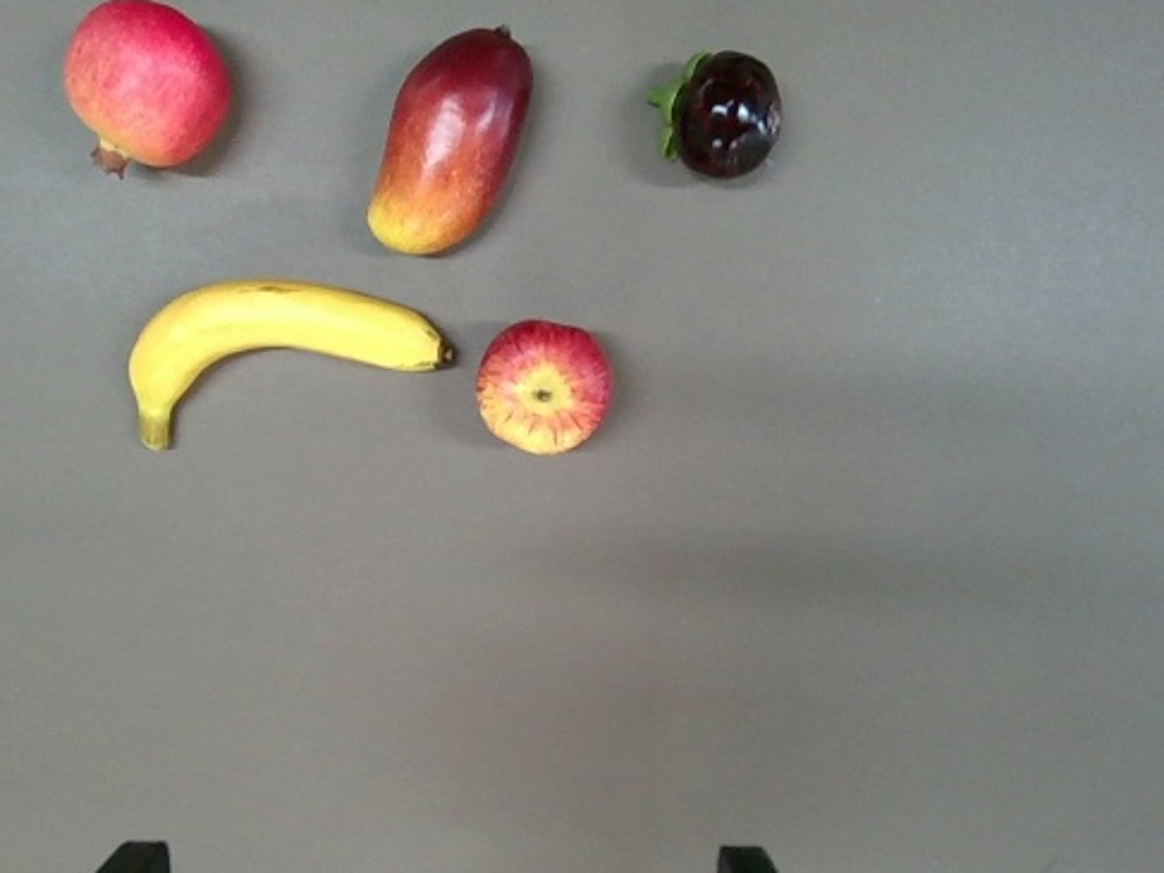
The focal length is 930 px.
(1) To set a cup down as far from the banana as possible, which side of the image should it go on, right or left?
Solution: right
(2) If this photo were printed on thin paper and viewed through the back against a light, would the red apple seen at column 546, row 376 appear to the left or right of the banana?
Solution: left
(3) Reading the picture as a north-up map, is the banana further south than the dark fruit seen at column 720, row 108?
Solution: yes
